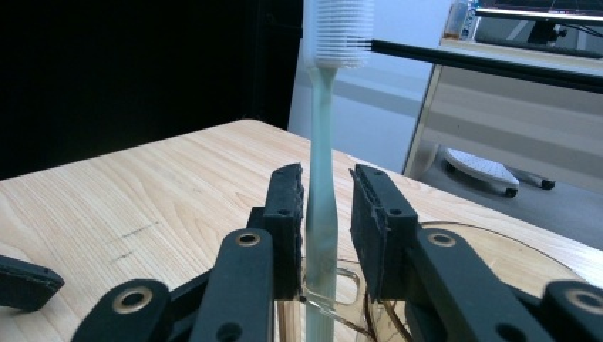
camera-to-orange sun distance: Not in this picture
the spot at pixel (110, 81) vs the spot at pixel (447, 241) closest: The spot at pixel (447, 241)
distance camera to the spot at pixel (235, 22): 1.40 metres
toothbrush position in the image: (322, 193)
